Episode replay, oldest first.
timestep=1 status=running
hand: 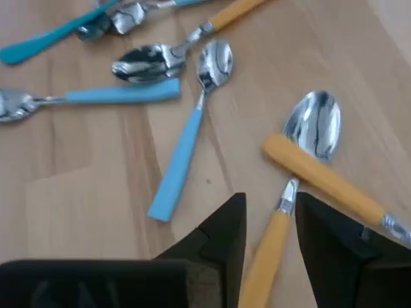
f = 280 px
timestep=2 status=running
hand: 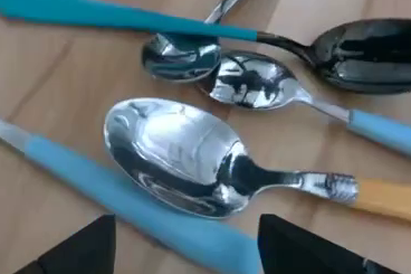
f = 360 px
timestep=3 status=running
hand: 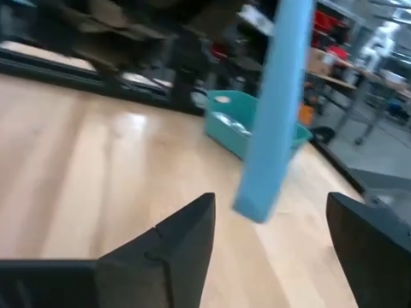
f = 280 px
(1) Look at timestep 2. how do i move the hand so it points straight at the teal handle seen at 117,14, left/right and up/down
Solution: 2.5 cm to the left, 6.2 cm up
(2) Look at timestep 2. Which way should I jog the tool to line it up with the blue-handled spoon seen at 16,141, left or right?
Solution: left
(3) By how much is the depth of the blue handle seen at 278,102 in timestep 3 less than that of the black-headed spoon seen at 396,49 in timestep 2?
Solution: 4.8 cm
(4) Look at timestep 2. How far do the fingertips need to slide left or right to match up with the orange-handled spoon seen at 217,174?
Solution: 1.0 cm to the right
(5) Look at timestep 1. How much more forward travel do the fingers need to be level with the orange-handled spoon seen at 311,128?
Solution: roughly 10.0 cm
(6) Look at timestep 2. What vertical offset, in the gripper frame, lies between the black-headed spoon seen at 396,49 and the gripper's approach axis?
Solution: 4.9 cm up
